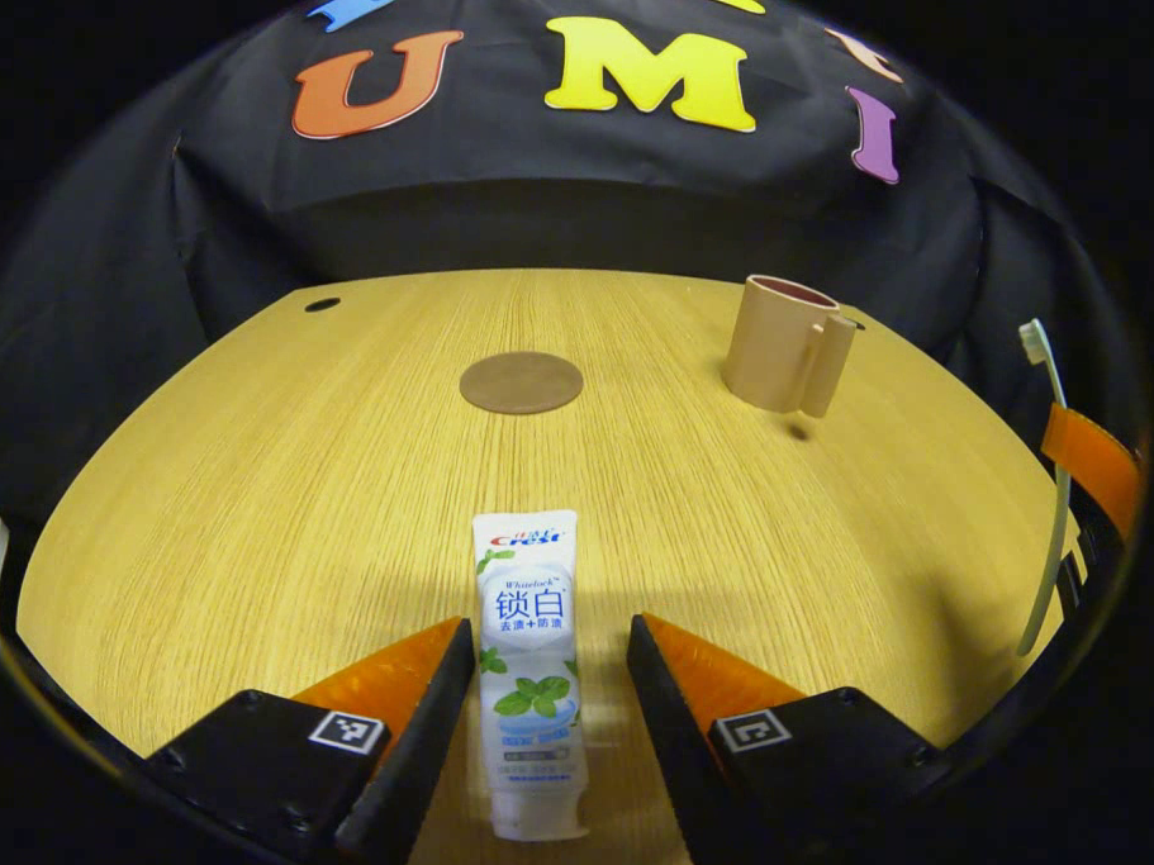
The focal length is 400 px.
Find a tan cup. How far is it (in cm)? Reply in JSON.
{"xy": [794, 334], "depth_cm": 21.8}
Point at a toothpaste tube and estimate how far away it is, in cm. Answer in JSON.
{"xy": [536, 765], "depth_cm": 10.0}
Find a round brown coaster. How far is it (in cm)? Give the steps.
Pixel: (518, 381)
Edges: (460, 383), (582, 383)
Span in the image = 582 - 460 = 122 px
Real span: about 8.8 cm
Distance from the camera = focal length * real span / span in the image = 400 * 8.8 / 122 = 28.9 cm
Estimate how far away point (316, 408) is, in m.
0.257
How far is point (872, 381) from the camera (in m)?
0.342
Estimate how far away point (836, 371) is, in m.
0.204
